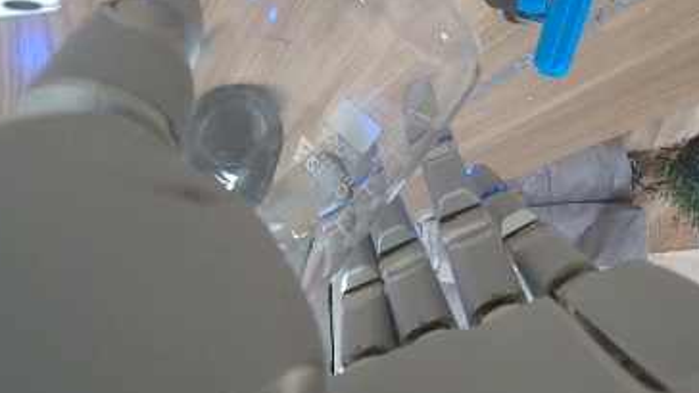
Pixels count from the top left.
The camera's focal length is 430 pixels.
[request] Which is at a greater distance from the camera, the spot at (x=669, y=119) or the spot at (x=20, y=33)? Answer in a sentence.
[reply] It would be the spot at (x=669, y=119).
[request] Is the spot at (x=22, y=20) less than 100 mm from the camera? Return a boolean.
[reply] false
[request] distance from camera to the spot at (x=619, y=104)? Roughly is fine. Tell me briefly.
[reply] 427 mm, roughly.
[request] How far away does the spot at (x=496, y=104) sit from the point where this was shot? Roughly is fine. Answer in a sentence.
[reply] It's 409 mm away.
